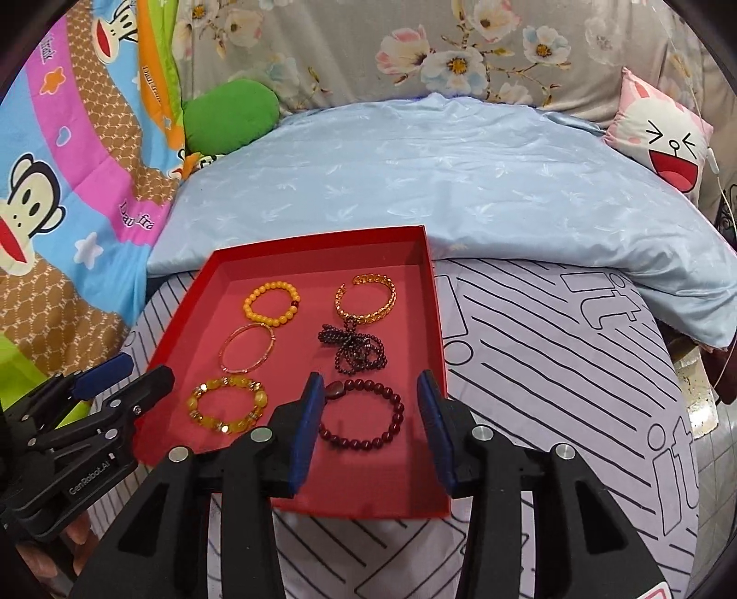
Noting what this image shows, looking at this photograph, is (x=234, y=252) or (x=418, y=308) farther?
(x=234, y=252)

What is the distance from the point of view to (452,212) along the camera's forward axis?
0.970 ft

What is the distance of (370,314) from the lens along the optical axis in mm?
249

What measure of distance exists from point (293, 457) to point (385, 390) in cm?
13.6

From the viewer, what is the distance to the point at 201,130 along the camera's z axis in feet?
2.064

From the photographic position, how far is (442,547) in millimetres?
126

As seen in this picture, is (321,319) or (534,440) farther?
(321,319)

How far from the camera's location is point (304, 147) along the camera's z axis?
1.814 feet

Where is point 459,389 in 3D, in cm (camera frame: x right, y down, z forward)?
(6.6, 5.8, 19.8)

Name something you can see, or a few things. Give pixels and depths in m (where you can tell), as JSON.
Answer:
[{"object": "green cushion", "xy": [231, 115], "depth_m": 0.664}, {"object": "pink cartoon-face pillow", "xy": [663, 138]}, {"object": "dark red bracelet", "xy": [364, 419]}, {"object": "bright cartoon-monkey blanket", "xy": [69, 194]}]

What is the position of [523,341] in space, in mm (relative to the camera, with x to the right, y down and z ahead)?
(129, 26, 214)

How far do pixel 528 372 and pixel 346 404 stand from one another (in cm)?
14.3

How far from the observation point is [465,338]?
0.742 feet

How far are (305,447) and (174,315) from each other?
0.227m

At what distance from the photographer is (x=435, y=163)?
1.303 ft

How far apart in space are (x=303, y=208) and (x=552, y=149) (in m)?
0.541

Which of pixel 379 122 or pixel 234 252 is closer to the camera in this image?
pixel 234 252

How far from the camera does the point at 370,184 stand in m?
0.368
